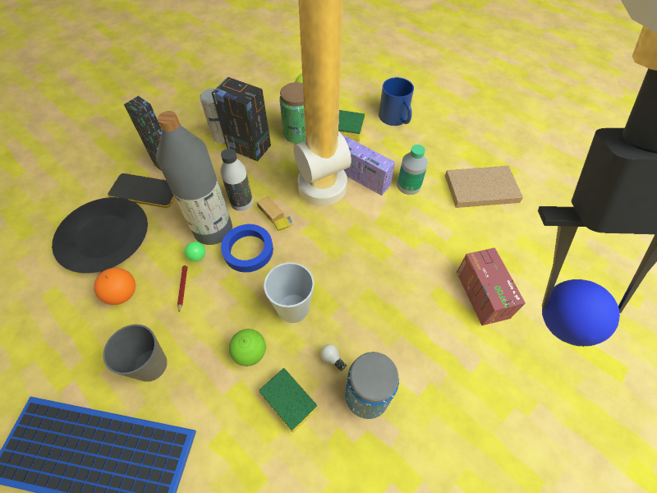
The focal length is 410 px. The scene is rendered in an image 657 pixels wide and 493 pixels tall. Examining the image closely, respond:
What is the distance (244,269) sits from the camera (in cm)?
84.9

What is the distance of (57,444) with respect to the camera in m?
0.669

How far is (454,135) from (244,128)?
0.545 metres

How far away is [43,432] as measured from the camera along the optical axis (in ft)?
2.226

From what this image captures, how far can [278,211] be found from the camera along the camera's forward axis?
3.027 ft

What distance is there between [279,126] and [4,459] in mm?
888

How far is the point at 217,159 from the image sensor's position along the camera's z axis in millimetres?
1034

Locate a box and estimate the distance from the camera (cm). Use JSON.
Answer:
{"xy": [369, 168], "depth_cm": 92.9}

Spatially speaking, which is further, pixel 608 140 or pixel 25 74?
pixel 25 74

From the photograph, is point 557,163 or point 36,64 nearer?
point 557,163

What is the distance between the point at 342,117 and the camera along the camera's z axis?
1.061m

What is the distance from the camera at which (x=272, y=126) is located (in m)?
1.099

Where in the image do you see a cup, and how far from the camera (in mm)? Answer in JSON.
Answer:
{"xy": [135, 353], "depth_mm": 746}

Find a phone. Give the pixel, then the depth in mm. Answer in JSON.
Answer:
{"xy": [142, 190], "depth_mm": 969}

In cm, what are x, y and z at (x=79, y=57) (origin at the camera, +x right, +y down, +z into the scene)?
(-76.7, -58.0, 126.2)

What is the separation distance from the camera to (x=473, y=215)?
942 mm

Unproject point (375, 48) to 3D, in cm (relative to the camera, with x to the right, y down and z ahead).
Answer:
(14.9, -62.6, 129.5)

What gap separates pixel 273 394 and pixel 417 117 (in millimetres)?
813

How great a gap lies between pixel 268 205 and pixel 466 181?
1.527 feet
